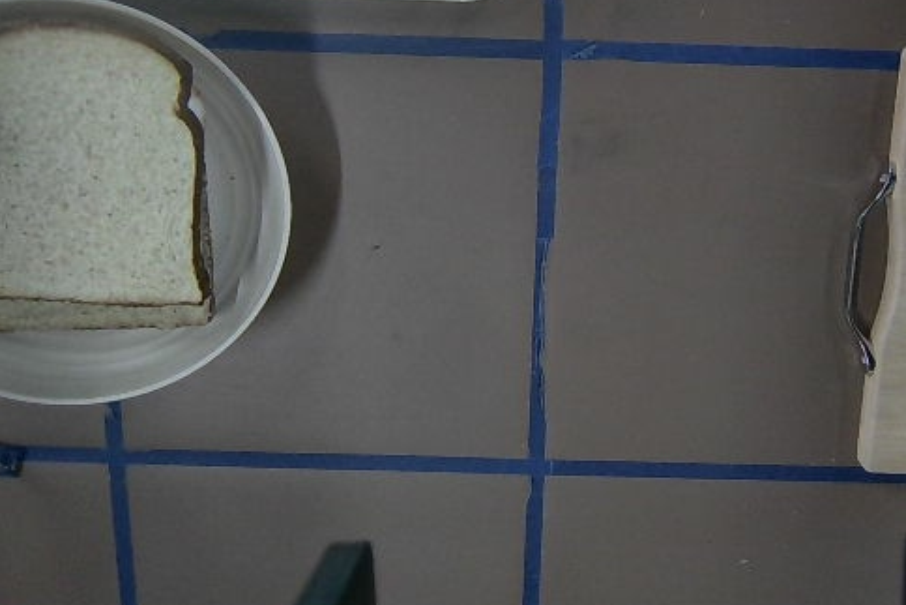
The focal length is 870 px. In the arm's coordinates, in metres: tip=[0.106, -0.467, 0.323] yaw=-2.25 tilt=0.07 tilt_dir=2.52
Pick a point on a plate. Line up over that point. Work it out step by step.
Plate: pixel (38, 366)
Spot straight below the gripper: (589, 254)
Gap right in the image ≈ -0.305 m
Gap up in the image ≈ -0.054 m
Image right, in the arm's axes = (cos(yaw), sin(yaw)) = (cos(-2.25), sin(-2.25)) = (-0.628, -0.778)
Image up, in the arm's axes = (-sin(yaw), cos(yaw)) = (0.778, -0.628)
Move = gap right × image right + gap up × image up = -0.305 × (-0.628, -0.778) + (-0.054) × (0.778, -0.628) = (0.150, 0.271) m
Goal = tip + move = (0.106, -0.467) + (0.150, 0.271) = (0.256, -0.196) m
Length of the move = √(0.150² + 0.271²) = 0.310 m
Lined up before the move (within 0.02 m)? 0.310 ≥ 0.02, so no
